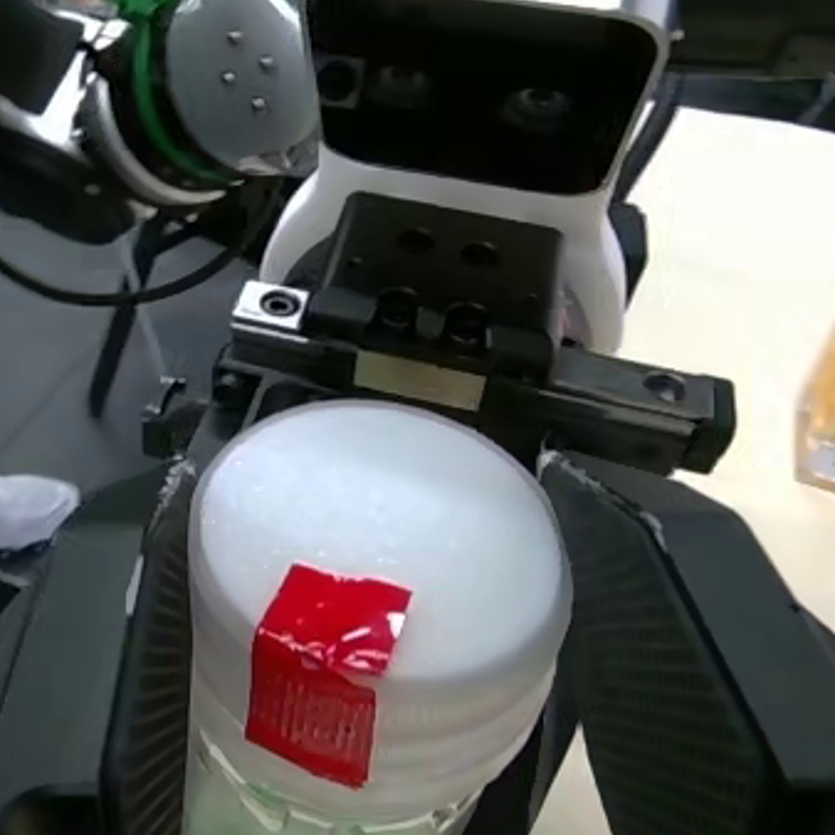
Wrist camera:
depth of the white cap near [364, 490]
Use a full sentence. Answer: Measured from the camera, the white cap near [364, 490] is 9.6 cm away.
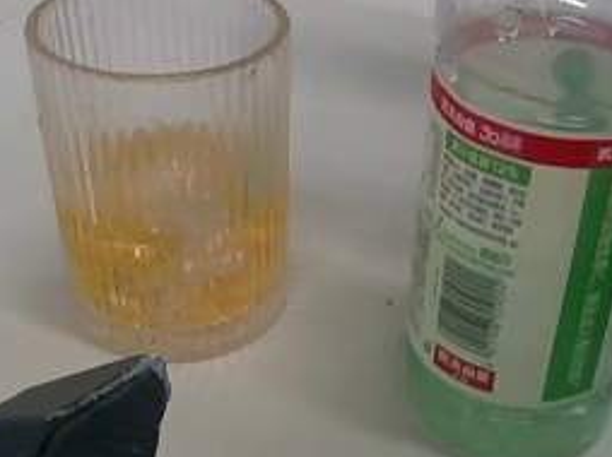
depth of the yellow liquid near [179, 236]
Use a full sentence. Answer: Measured from the camera, the yellow liquid near [179, 236] is 25.6 cm away.
